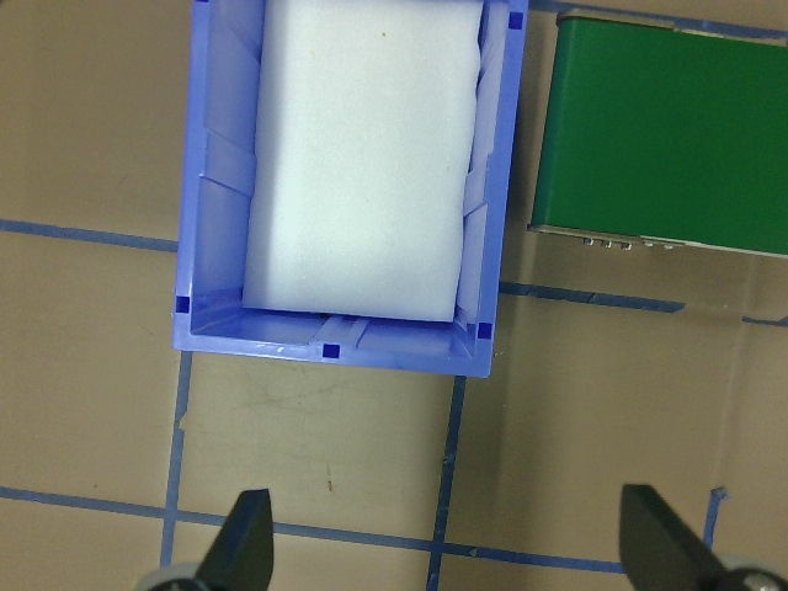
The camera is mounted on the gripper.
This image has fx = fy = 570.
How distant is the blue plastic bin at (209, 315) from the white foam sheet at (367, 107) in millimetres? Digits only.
200
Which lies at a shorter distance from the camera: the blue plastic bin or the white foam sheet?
blue plastic bin
